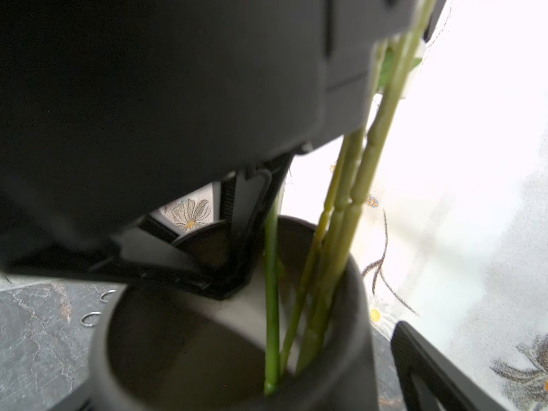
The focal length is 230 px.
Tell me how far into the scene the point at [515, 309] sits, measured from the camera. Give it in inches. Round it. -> Looks like 10 inches.
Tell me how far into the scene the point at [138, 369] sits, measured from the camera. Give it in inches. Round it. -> Looks like 3 inches.
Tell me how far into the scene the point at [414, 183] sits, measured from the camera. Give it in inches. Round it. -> Looks like 14 inches.
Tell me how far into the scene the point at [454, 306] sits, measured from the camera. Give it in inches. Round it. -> Looks like 12 inches.
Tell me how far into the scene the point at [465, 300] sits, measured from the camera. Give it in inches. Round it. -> Looks like 12 inches.
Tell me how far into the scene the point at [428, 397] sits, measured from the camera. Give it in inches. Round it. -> Looks like 3 inches.
